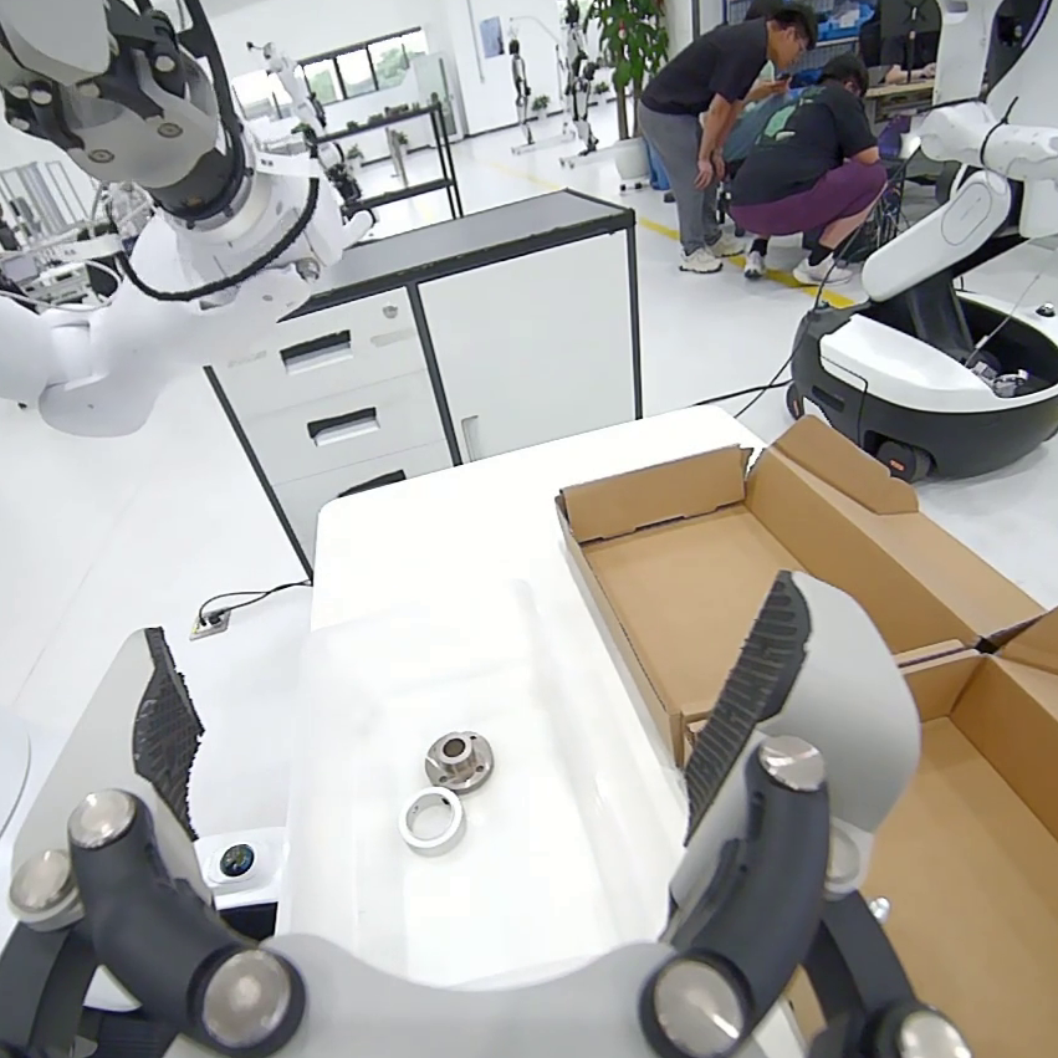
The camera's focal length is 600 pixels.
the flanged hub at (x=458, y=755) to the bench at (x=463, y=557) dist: 281 millimeters.
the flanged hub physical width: 52 millimeters.
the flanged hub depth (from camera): 487 millimeters.
